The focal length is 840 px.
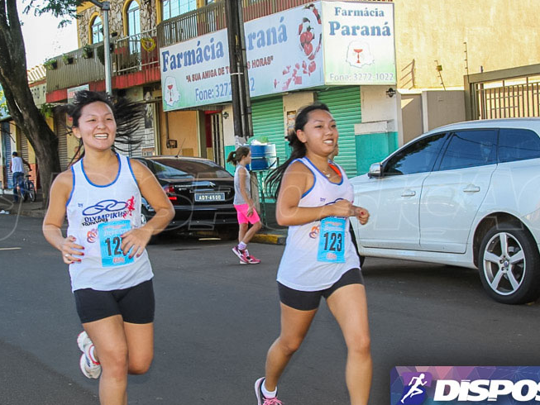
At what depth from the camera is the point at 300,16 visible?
16.9m

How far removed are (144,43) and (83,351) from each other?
21072 millimetres

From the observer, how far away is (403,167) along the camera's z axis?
891cm

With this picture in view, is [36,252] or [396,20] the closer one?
[36,252]

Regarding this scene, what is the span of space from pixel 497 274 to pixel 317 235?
12.9 ft

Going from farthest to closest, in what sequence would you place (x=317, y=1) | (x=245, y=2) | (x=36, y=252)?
(x=245, y=2), (x=317, y=1), (x=36, y=252)

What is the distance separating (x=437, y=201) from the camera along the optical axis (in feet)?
27.1

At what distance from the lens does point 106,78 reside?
23118 mm

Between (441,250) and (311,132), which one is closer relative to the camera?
(311,132)

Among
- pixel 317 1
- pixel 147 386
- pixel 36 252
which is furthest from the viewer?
pixel 317 1

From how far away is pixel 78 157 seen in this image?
4574mm

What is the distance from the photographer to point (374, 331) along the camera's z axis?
6677mm

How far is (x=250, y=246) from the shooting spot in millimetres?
13825

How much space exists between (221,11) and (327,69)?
5.11 meters

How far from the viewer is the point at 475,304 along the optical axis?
7.68 meters

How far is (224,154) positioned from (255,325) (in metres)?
16.3

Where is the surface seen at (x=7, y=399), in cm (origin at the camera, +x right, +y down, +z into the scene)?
(-162, 121, 513)

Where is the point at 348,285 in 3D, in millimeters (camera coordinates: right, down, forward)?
(387, 409, 4129)

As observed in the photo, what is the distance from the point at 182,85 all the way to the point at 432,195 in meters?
14.5

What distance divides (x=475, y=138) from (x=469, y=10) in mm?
10594

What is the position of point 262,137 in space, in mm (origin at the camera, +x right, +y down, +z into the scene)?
(-191, -1661, 21377)

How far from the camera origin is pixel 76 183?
3.92m

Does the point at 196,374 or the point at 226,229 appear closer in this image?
the point at 196,374
